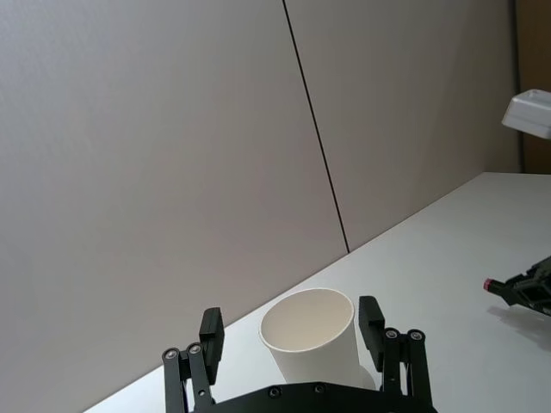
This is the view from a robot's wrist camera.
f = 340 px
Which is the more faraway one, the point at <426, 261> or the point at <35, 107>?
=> point at <426, 261>
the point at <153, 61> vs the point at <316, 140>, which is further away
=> point at <316, 140>
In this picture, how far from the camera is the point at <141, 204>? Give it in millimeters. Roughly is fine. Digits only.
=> 446
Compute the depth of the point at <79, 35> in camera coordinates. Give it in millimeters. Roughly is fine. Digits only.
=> 386
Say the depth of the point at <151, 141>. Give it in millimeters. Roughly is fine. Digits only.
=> 441
